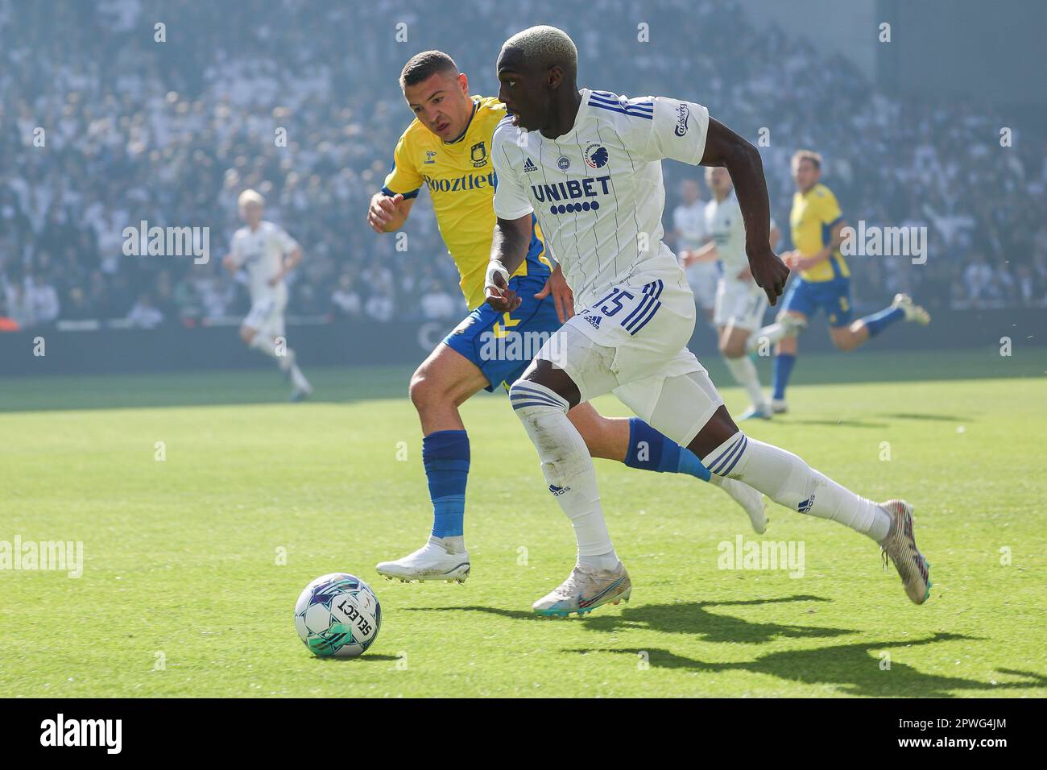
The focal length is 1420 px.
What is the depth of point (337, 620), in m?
4.871
